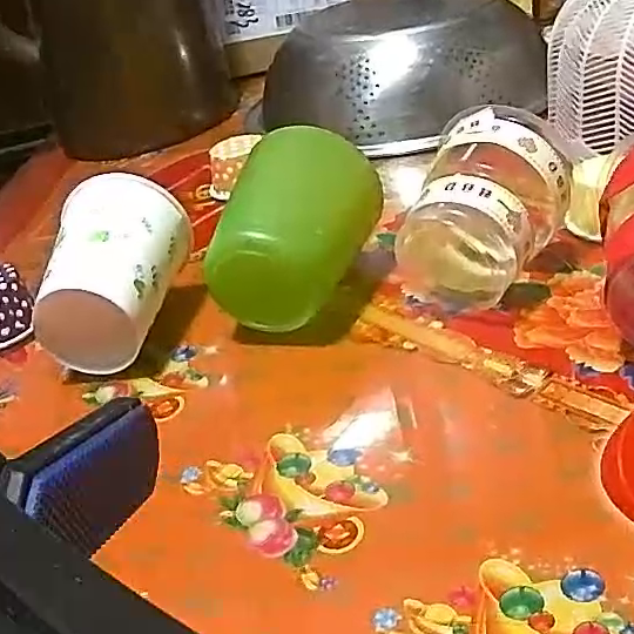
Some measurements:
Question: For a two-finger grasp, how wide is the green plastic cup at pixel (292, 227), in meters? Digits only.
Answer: 0.066

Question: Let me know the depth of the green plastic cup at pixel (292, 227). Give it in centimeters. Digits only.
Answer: 38.3

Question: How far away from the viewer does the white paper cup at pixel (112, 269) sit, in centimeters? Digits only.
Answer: 37.3

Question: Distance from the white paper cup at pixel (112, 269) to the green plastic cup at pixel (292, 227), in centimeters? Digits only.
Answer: 8.5

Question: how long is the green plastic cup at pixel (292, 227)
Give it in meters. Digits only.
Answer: 0.104

